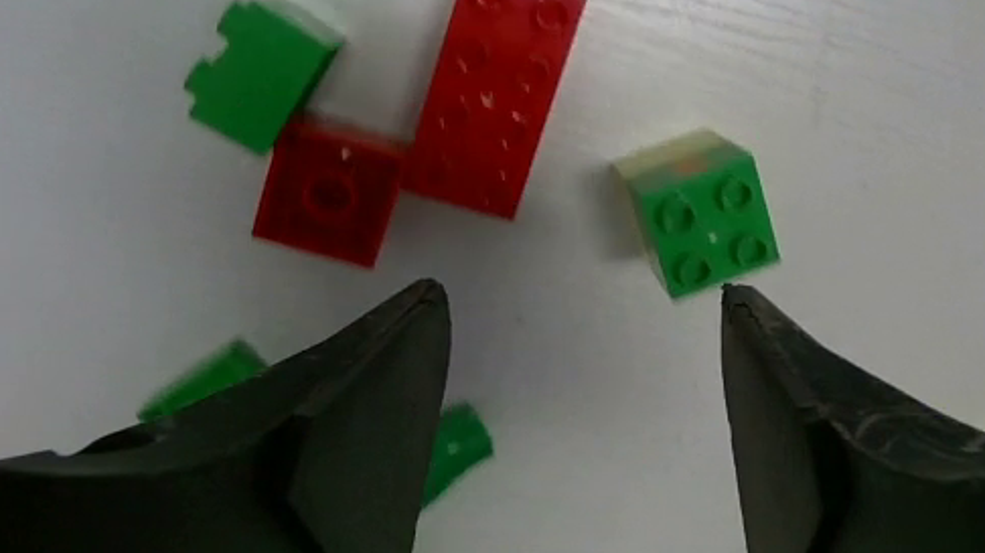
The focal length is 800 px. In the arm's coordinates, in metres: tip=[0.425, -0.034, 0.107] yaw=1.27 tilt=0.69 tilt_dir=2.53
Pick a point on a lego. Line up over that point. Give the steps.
Lego: at (511, 31)
Where the gripper would land: (521, 200)
Gap right in the image ~ -0.003 m
Gap up in the image ~ 0.048 m
Image right, in the arm's axes = (cos(yaw), sin(yaw)) = (cos(1.27), sin(1.27)) = (0.296, 0.955)
Image up, in the arm's axes = (-sin(yaw), cos(yaw)) = (-0.955, 0.296)
Move = gap right * image right + gap up * image up = -0.003 * (0.296, 0.955) + 0.048 * (-0.955, 0.296) = (-0.047, 0.011) m
New position = tip + move = (0.425, -0.034) + (-0.047, 0.011) = (0.378, -0.023) m
Length of the move = sqrt((-0.047)**2 + 0.011**2) = 0.048 m
Already lined up (within 0.02 m)? 0.048 >= 0.02, so no
